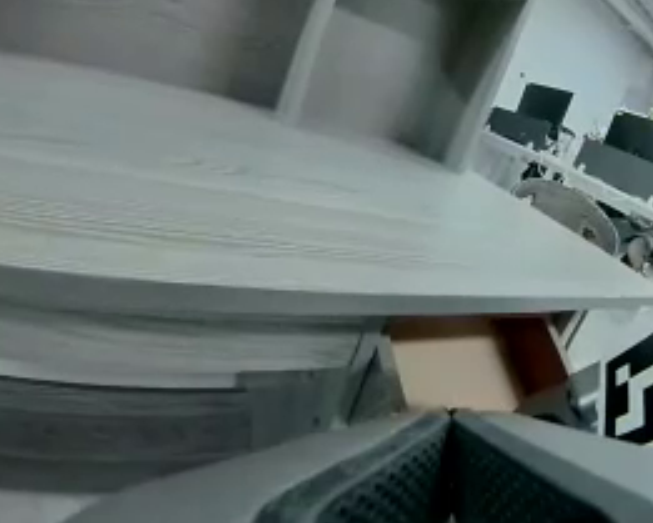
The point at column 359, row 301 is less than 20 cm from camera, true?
Yes

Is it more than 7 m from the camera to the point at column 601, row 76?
No

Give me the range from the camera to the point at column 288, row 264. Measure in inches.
6.0 in

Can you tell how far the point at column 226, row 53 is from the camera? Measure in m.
0.459 m

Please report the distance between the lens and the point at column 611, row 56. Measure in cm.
301.7 cm

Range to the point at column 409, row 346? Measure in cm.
31.8 cm

